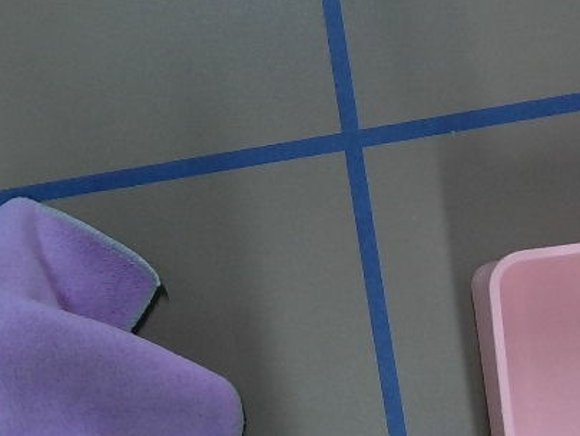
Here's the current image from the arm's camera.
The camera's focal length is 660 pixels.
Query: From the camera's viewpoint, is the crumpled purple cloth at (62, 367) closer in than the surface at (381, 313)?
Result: yes
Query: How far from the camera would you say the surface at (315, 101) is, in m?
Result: 0.379 m
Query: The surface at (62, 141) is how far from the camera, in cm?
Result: 39.4 cm
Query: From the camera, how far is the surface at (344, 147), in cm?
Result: 37.6 cm
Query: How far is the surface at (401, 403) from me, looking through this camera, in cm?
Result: 36.7 cm
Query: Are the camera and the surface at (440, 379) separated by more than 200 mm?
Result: yes
